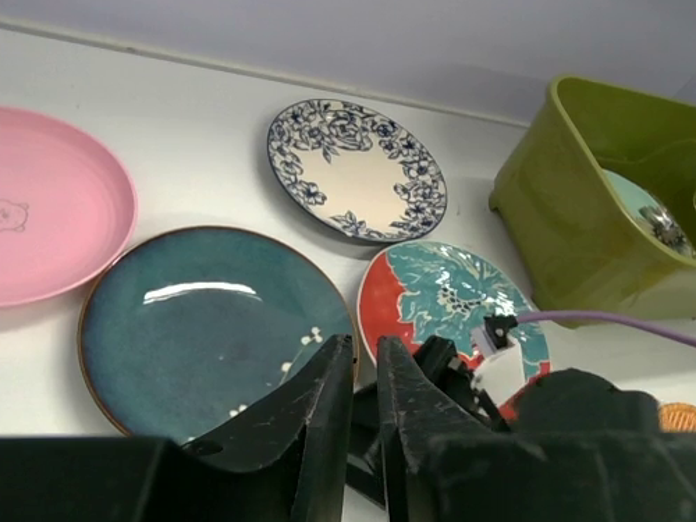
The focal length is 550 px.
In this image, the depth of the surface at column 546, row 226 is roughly 23.7 inches.
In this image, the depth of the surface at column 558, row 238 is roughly 23.0 inches.
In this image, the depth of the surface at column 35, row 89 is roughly 21.7 inches.
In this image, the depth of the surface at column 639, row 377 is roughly 24.2 inches.
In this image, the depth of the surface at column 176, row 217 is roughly 20.4 inches.
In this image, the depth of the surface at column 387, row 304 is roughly 21.0 inches.
